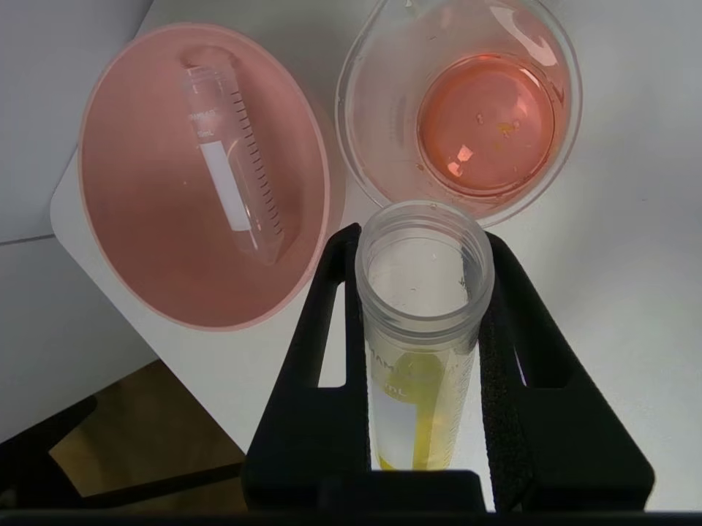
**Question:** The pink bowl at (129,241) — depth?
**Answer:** Approximately 27 cm.

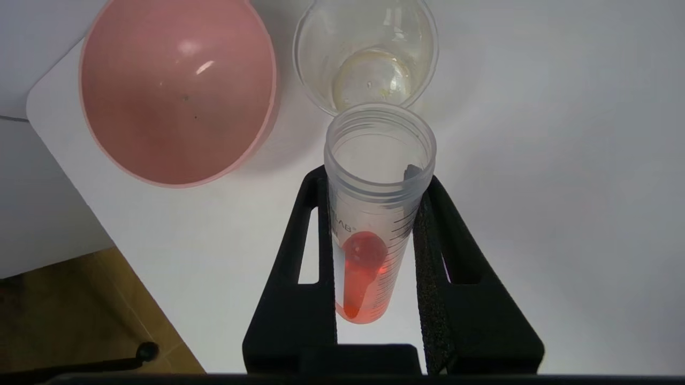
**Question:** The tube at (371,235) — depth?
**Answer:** Approximately 11 cm.

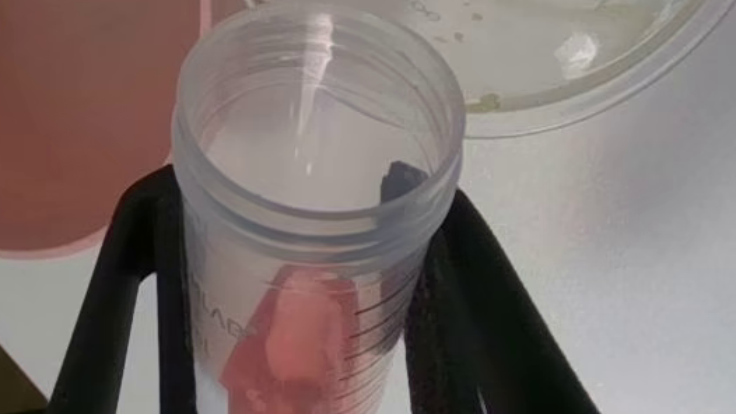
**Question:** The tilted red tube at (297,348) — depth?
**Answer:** Approximately 11 cm.

